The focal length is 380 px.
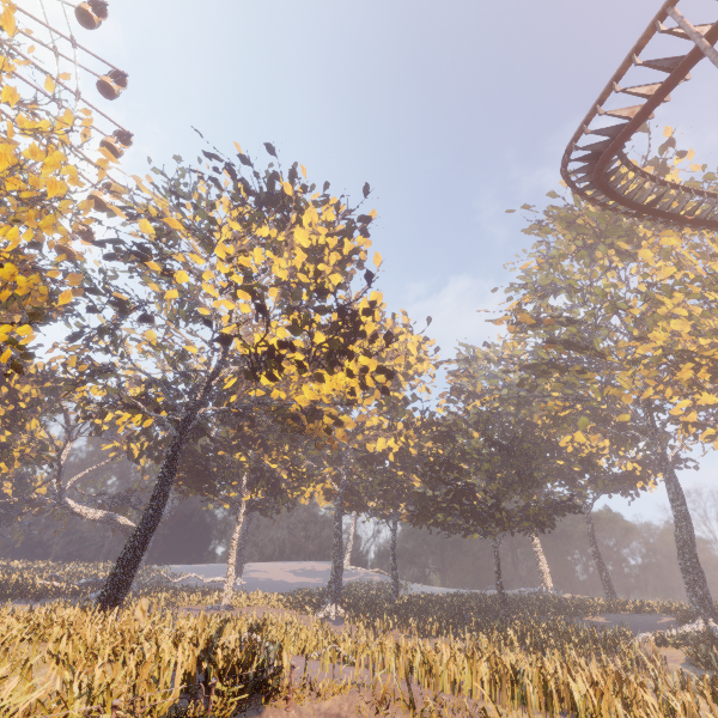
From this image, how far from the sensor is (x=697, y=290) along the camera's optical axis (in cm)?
2432

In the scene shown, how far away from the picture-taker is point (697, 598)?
91.6ft

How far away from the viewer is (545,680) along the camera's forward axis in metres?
11.0

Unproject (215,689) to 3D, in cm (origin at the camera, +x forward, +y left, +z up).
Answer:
(957, 350, -808)

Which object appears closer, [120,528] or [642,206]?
[642,206]

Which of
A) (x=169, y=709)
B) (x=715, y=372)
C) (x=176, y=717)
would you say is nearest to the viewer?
(x=176, y=717)

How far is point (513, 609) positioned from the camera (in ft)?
125

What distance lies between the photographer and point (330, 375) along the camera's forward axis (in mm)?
21812

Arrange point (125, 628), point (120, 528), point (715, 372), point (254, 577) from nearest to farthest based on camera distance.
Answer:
point (125, 628) → point (715, 372) → point (120, 528) → point (254, 577)

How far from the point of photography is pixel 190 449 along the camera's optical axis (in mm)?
42479

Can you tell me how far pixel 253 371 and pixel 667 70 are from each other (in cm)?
2064

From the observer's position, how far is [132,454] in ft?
160

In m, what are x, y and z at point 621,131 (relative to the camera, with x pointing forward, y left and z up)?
(13.09, -9.11, 7.94)

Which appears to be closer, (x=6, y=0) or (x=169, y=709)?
(x=169, y=709)

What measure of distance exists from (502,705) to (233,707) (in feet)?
23.1

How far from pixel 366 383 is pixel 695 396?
25811 mm

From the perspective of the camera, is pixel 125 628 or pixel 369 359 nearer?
pixel 125 628

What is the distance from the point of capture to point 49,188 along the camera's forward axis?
7.91 m

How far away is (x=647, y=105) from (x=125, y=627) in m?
25.3

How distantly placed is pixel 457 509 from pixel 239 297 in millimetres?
26249

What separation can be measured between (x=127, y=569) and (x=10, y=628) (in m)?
4.95

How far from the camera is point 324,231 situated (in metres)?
26.2

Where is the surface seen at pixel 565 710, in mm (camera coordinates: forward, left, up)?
(11944, -6302, -10711)
